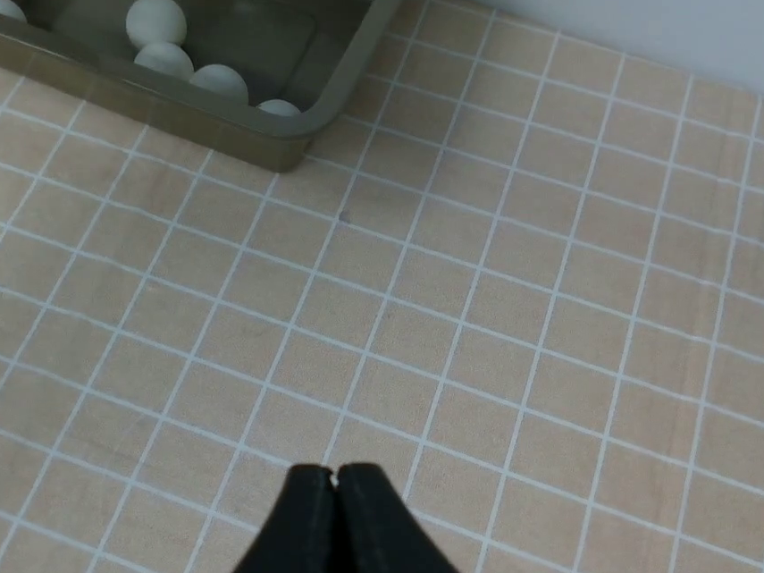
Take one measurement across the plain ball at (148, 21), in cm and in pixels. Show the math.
True size ~ 4.0 cm
Opposite edges: (125, 24), (184, 17)
Apparent size = sqrt((184 - 125)**2 + (24 - 17)**2) = 59 px
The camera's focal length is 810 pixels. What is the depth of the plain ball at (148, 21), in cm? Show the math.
Depth = focal length * true size / apparent size = 810 * 4.0 / 59 = 54.9 cm
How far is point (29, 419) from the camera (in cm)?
46.3
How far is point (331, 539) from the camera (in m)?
0.096
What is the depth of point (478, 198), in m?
0.526
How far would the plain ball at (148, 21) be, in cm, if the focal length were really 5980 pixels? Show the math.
Depth = focal length * true size / apparent size = 5980 * 4.0 / 59 = 405.4 cm
